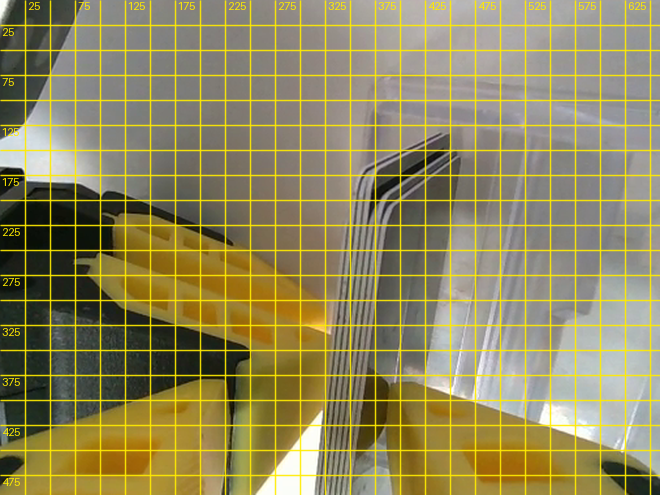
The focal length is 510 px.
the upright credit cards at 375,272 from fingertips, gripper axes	1.0 cm right, then 3.1 cm up, then 0.4 cm back
